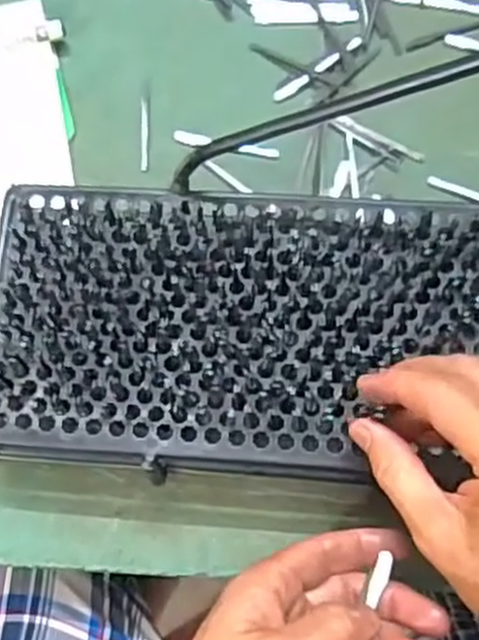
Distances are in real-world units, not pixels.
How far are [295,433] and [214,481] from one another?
8.4cm

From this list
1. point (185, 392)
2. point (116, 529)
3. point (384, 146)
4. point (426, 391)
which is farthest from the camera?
point (384, 146)

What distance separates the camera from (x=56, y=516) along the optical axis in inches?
16.71

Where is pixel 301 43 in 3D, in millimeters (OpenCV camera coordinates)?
(40, -184, 526)

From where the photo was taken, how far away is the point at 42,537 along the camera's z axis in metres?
0.422

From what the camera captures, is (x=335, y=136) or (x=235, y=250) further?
(x=335, y=136)

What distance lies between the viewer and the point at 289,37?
0.529 m

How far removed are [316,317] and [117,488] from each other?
151 mm

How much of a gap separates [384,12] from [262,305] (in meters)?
0.261

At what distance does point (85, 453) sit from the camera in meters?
0.374

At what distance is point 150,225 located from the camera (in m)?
0.407

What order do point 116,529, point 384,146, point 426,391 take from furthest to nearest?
point 384,146 → point 116,529 → point 426,391

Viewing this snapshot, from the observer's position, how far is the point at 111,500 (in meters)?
0.428

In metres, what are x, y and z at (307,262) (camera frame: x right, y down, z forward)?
(0.034, -0.029, 0.397)

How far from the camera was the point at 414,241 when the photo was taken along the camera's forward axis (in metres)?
0.401

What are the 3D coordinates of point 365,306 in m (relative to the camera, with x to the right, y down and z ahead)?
(0.062, -0.006, 0.391)

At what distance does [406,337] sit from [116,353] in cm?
14.4

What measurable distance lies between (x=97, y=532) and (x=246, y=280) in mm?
163

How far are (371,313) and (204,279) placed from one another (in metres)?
0.086

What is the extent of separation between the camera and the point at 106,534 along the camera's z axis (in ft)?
1.378

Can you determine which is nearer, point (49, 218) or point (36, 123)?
point (49, 218)

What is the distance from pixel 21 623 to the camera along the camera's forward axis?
471 millimetres

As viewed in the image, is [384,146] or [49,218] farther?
[384,146]
